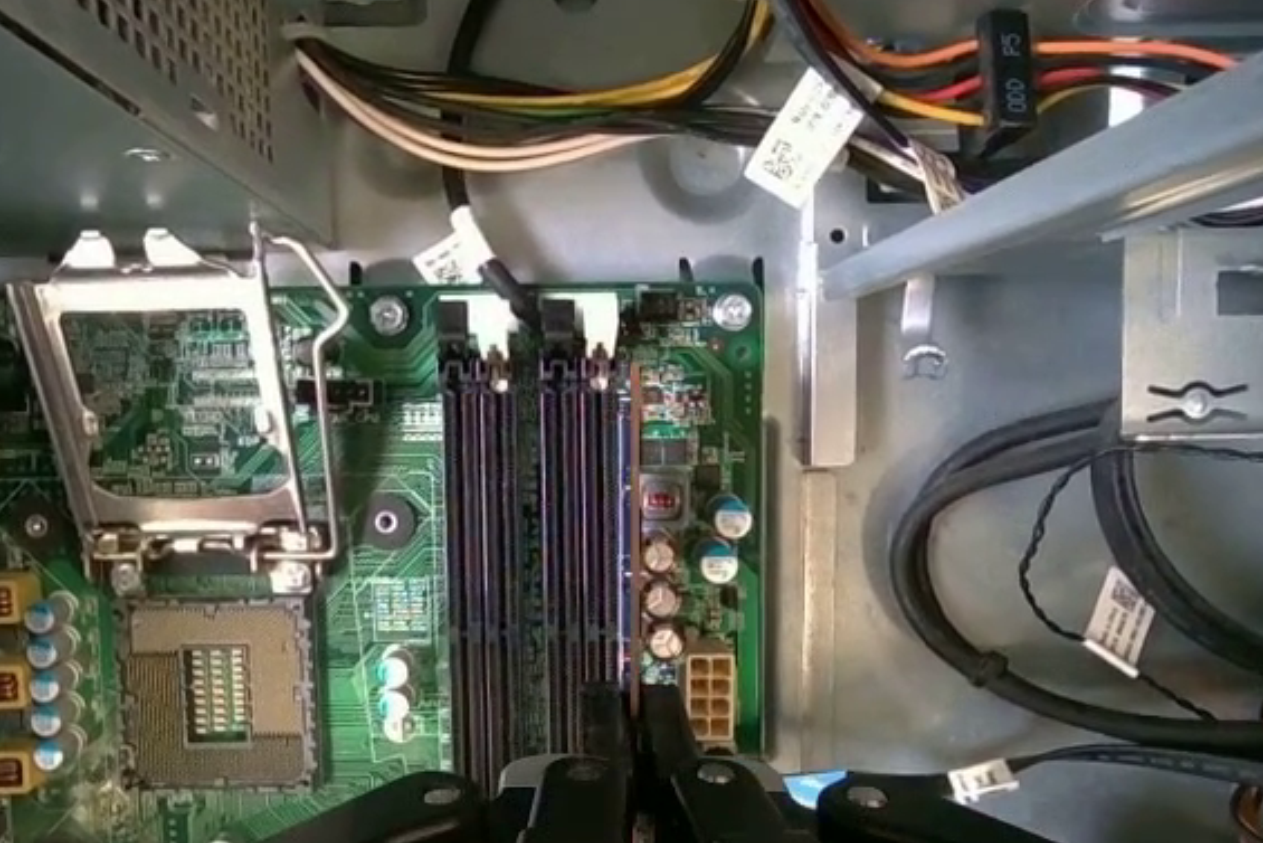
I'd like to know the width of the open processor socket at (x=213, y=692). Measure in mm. 40
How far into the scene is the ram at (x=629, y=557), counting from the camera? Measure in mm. 183
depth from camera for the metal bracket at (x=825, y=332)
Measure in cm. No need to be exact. 19
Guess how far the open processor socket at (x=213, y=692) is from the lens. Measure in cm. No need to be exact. 19
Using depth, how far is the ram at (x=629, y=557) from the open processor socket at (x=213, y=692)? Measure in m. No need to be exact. 0.09
